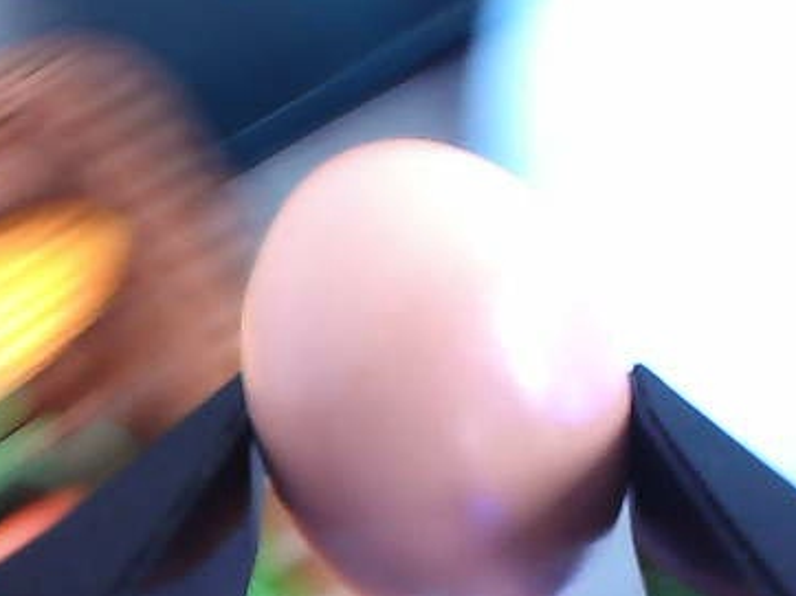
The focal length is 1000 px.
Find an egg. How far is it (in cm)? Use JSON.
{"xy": [438, 394], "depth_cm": 10.0}
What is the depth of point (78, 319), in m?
0.296
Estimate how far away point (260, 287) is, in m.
0.113
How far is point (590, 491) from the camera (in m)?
0.106
